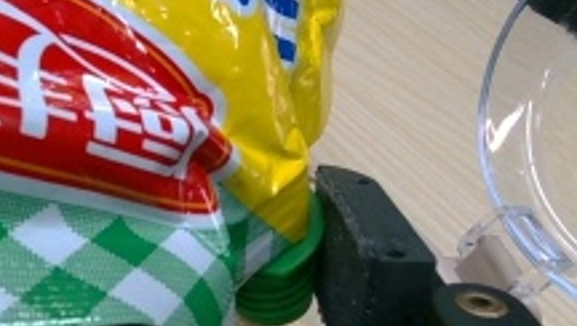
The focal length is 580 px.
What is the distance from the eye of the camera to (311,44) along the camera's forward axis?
9.4cm

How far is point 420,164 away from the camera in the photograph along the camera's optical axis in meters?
0.323

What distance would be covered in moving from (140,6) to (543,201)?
10.1 centimetres

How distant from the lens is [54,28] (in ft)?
0.198

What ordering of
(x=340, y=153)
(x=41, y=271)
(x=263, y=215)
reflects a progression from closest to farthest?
(x=41, y=271), (x=263, y=215), (x=340, y=153)

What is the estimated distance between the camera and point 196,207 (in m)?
0.070

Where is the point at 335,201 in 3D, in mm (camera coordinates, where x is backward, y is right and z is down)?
(-93, 7, 6)

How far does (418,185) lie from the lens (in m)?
0.310

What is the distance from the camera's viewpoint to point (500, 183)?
0.440 ft

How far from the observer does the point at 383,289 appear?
0.253ft

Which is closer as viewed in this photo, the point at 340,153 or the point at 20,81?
the point at 20,81

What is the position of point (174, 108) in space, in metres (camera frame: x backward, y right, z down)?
(-0.067, -0.013, -0.006)

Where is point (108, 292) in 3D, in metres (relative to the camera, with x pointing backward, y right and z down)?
(-0.060, -0.019, 0.014)

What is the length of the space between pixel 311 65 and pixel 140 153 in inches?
1.53

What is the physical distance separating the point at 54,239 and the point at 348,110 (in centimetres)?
28.7

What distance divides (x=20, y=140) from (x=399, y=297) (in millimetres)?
52

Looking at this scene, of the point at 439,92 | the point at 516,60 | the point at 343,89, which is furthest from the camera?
the point at 439,92

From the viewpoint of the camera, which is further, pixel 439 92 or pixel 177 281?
pixel 439 92

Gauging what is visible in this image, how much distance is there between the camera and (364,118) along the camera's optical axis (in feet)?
1.109

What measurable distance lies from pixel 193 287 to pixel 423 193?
0.827ft

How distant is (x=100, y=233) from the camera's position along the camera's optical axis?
0.062 m

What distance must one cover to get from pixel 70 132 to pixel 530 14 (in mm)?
105

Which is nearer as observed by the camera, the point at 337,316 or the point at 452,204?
the point at 337,316
